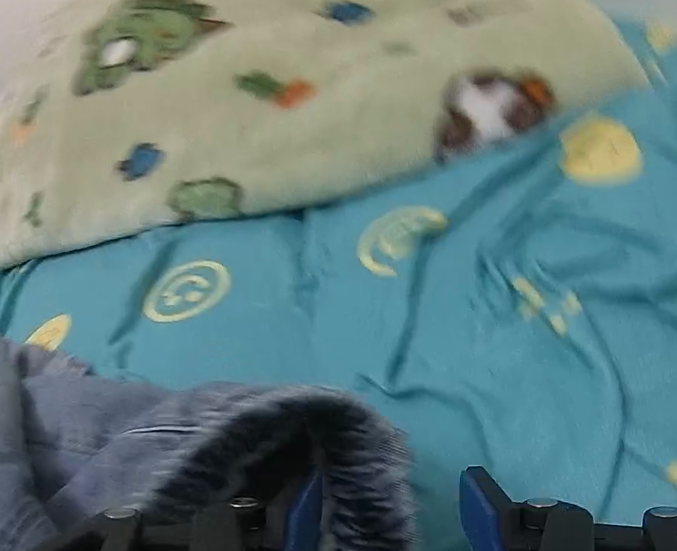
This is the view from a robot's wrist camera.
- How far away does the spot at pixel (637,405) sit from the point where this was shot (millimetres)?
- 219 mm
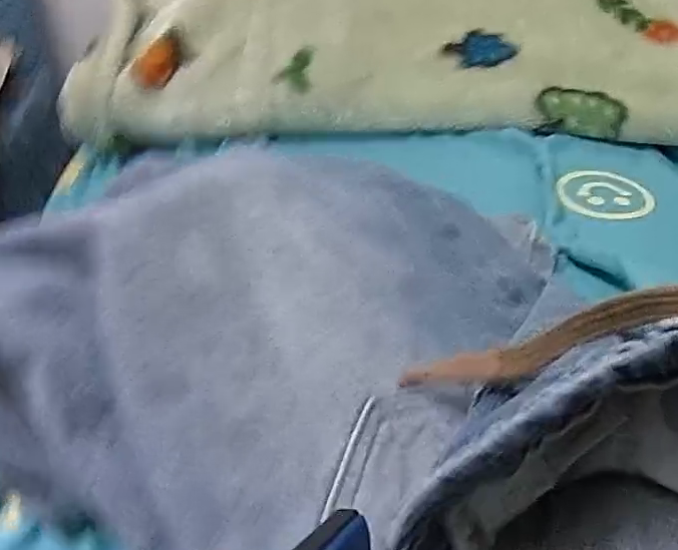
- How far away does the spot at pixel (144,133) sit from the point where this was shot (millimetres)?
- 653 mm
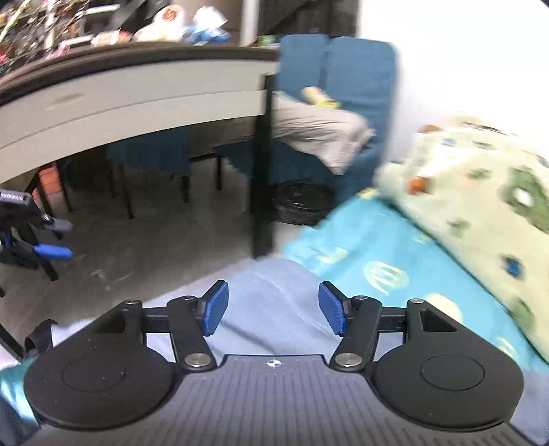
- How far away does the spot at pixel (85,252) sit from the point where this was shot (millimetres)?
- 897 mm
